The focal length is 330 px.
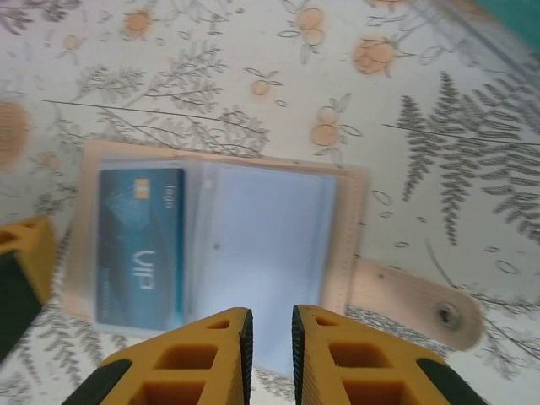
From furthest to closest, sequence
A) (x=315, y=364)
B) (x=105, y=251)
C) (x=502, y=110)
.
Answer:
1. (x=105, y=251)
2. (x=502, y=110)
3. (x=315, y=364)

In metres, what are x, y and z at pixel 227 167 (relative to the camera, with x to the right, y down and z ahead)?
(-0.022, -0.017, 0.170)

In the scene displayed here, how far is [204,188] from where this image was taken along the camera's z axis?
0.564 ft

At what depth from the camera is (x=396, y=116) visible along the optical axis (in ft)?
0.514

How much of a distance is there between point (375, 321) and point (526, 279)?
0.066m

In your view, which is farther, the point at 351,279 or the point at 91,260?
the point at 91,260

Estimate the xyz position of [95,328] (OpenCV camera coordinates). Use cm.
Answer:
(-10.4, 7.5, 19.6)

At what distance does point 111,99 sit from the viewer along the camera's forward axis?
200mm

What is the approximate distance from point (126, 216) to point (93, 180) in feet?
0.129

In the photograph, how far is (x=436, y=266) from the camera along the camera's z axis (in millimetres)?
149

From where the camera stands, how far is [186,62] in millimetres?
187

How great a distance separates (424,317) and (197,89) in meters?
0.163

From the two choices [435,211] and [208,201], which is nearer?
[435,211]

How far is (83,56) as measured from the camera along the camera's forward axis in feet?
0.678

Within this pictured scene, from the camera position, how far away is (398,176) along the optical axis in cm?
15.5

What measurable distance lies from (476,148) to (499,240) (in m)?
0.042

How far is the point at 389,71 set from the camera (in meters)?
0.158
